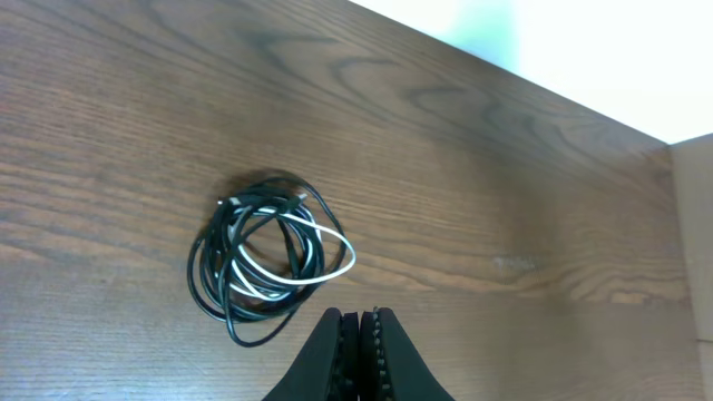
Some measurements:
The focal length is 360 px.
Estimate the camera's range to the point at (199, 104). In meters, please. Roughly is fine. 0.35 meters from the camera.
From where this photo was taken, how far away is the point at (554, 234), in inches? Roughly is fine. It's 22 inches away.
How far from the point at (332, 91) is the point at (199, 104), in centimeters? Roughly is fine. 15 centimeters or so.
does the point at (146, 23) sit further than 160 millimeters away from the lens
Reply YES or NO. YES
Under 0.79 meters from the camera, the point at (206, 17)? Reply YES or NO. YES
